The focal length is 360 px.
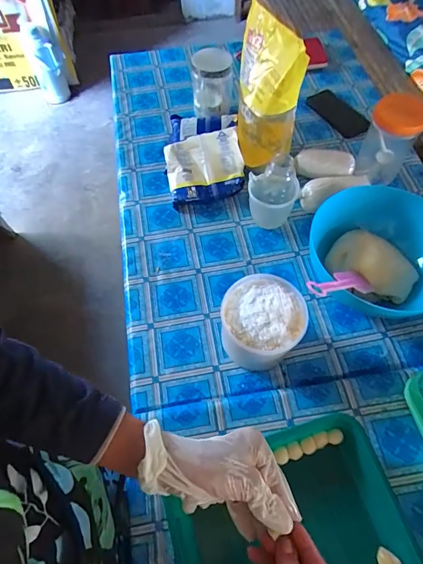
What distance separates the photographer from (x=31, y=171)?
1733 mm

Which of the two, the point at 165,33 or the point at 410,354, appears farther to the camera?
the point at 165,33

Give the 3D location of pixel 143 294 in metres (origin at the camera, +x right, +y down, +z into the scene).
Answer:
(-0.124, 0.023, 0.654)

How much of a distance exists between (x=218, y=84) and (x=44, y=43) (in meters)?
1.400

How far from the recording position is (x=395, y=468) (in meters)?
0.491

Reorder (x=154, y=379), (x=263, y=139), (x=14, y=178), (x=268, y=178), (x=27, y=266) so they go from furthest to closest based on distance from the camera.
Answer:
(x=14, y=178), (x=27, y=266), (x=263, y=139), (x=268, y=178), (x=154, y=379)

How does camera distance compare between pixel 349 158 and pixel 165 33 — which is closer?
pixel 349 158

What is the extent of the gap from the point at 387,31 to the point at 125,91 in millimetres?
1170

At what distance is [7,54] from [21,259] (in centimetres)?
120.1

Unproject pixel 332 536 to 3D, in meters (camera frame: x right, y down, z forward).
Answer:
(0.154, 0.324, 0.456)

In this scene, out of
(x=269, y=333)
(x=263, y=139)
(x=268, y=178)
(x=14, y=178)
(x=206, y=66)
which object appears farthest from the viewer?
(x=14, y=178)

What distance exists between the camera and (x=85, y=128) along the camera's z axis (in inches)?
72.02

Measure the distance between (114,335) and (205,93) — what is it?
0.853 metres

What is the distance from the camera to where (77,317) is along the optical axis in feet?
4.289

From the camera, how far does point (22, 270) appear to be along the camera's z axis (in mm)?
1332

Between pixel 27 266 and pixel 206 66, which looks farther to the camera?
pixel 27 266

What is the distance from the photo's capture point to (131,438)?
330 mm

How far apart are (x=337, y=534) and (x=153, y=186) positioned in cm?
68.4

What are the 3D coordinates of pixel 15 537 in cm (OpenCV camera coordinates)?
(-11.8, 15.4, 21.7)

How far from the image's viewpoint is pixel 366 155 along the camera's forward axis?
0.758m

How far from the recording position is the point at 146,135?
0.857m

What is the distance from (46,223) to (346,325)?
136.0 cm

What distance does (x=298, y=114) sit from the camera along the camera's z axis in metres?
0.875
